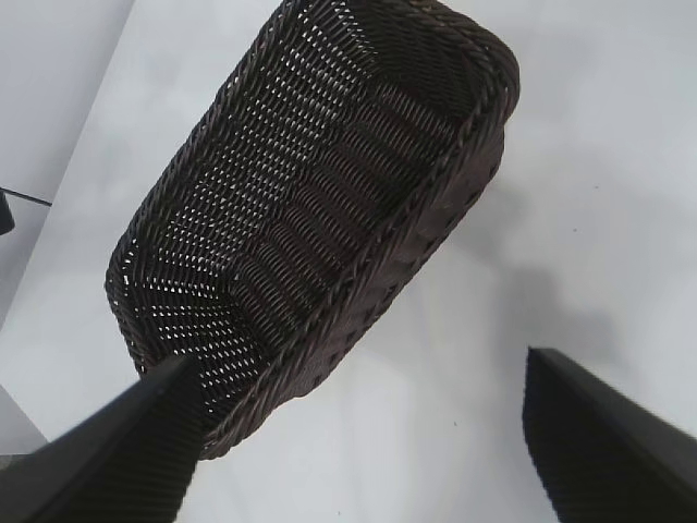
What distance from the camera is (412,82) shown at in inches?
15.08

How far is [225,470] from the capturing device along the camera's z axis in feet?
1.324

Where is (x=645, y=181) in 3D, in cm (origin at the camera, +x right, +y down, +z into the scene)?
(16.1, -3.7, 31.0)

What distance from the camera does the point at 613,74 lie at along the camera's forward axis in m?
0.338

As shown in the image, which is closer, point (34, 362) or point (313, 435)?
point (313, 435)

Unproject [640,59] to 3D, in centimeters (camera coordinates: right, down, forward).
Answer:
(17.0, -11.2, 33.2)

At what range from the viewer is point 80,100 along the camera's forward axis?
712 millimetres

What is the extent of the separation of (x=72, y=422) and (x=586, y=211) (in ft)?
1.564

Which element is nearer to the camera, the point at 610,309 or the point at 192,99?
the point at 610,309

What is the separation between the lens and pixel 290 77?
0.393 meters

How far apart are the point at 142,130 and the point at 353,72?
0.983 ft

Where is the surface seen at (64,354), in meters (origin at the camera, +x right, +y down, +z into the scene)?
(-0.285, 0.104, 0.559)

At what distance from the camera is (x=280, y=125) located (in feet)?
1.346

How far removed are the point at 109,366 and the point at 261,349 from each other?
0.199m

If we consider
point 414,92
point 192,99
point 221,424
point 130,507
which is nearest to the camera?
point 130,507

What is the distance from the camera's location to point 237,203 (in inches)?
16.76

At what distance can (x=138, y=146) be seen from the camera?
1.969ft

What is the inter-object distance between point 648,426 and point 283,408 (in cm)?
33.2

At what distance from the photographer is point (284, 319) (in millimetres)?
405

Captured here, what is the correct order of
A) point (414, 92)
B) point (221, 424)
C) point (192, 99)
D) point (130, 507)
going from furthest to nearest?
point (192, 99) > point (414, 92) > point (221, 424) > point (130, 507)

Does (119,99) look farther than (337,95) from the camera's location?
Yes

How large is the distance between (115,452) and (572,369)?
0.261 feet

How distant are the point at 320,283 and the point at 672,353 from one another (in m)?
0.221
